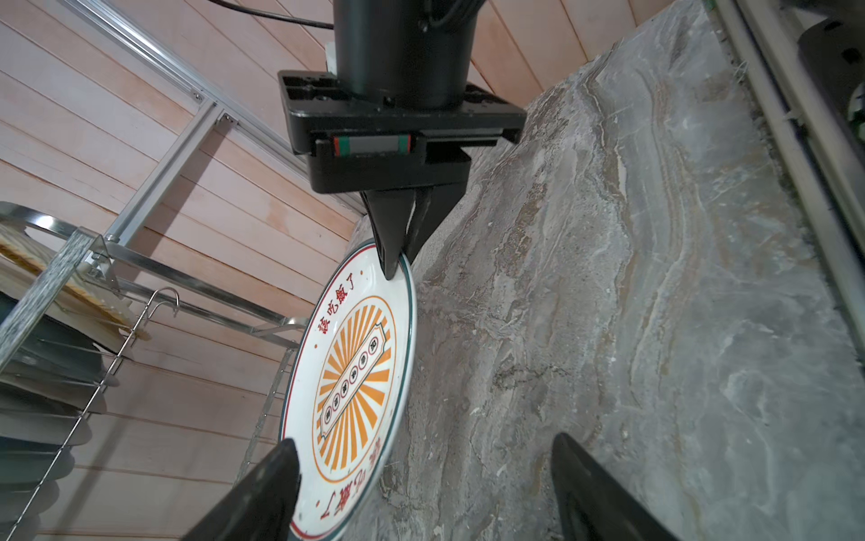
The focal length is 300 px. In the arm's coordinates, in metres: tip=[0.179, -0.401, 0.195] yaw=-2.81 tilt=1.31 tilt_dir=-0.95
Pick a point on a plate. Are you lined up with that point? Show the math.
Plate: pixel (347, 393)
Where the gripper would land if it went straight down: (631, 506)
Error right in the image ~ -0.104 m
Error up in the image ~ 0.057 m
Image right, in the arm's axes = (cos(yaw), sin(yaw)) = (cos(-2.81), sin(-2.81)) = (-0.946, -0.326)
Image up, in the arm's axes = (-sin(yaw), cos(yaw)) = (0.326, -0.946)
Move = error right * image right + error up * image up = -0.104 * (-0.946, -0.326) + 0.057 * (0.326, -0.946) = (0.117, -0.020) m
New position = tip + move = (0.179, -0.401) + (0.117, -0.020) = (0.296, -0.421) m
Length of the move = sqrt(0.117**2 + (-0.020)**2) = 0.119 m
Lined up (within 0.02 m)? 0.119 >= 0.02, so no
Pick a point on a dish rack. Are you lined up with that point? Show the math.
Dish rack: pixel (73, 260)
Where the gripper would land if it went straight down: (631, 506)
Error right in the image ~ -0.215 m
Error up in the image ~ 0.134 m
Image right, in the arm's axes = (cos(yaw), sin(yaw)) = (cos(-2.81), sin(-2.81)) = (-0.946, -0.326)
Image up, in the arm's axes = (-sin(yaw), cos(yaw)) = (0.326, -0.946)
Move = error right * image right + error up * image up = -0.215 * (-0.946, -0.326) + 0.134 * (0.326, -0.946) = (0.247, -0.057) m
New position = tip + move = (0.179, -0.401) + (0.247, -0.057) = (0.426, -0.458) m
Length of the move = sqrt(0.247**2 + (-0.057)**2) = 0.253 m
Lined up (within 0.02 m)? 0.253 >= 0.02, so no
